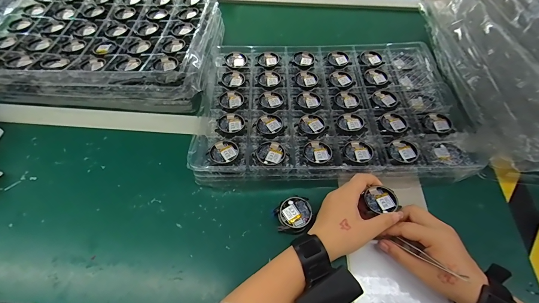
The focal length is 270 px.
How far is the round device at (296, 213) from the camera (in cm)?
39.6
